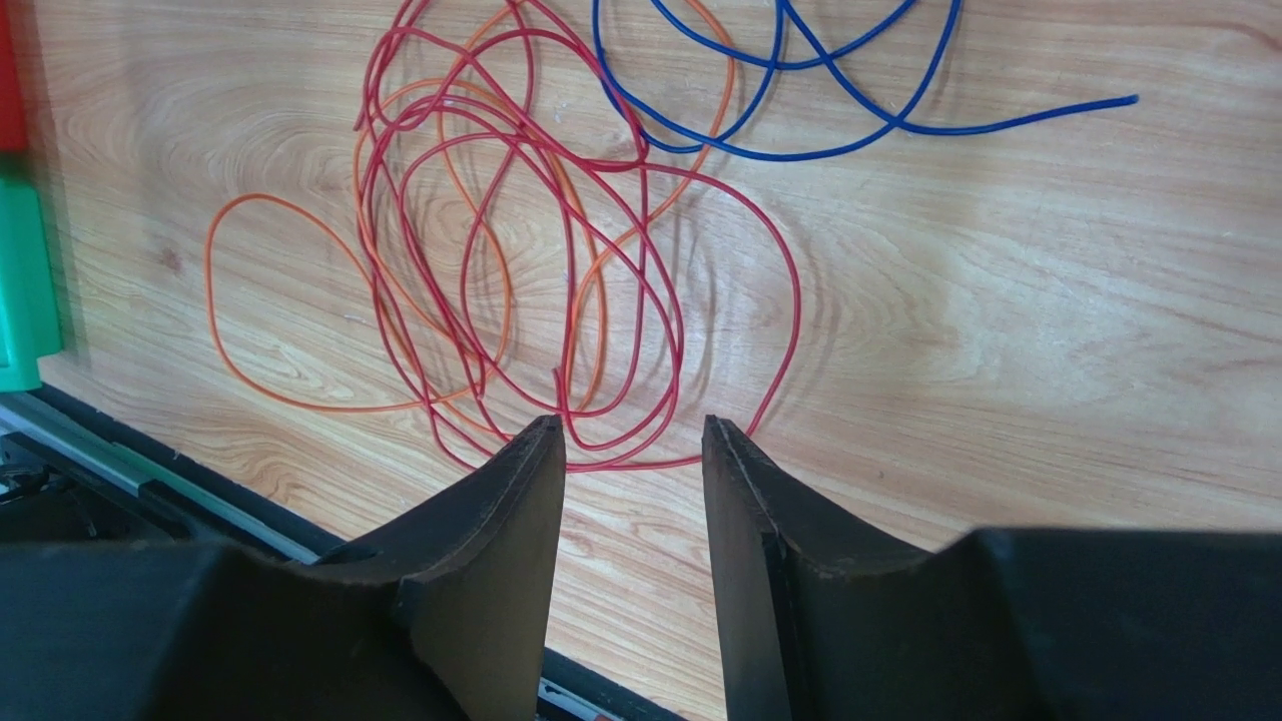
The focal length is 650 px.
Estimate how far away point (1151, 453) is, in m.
0.162
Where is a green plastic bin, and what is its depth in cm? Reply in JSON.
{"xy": [42, 341], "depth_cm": 38.7}
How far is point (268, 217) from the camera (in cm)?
28.8
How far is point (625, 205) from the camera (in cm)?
21.0
